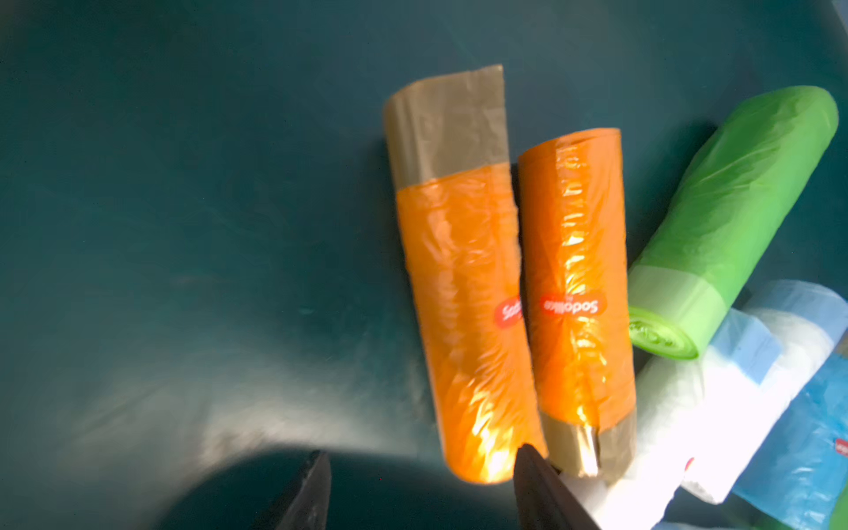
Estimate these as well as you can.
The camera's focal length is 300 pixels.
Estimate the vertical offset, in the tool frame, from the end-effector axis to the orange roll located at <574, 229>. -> 5.3 centimetres up
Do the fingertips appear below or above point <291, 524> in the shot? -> Above
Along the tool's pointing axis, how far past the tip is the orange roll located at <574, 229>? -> 5.1 centimetres
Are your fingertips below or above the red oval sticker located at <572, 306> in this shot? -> Below
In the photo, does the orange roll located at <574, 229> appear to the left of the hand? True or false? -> False
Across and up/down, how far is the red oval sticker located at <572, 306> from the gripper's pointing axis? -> 6.3 centimetres right and 2.5 centimetres up
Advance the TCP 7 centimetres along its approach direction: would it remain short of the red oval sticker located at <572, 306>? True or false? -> False
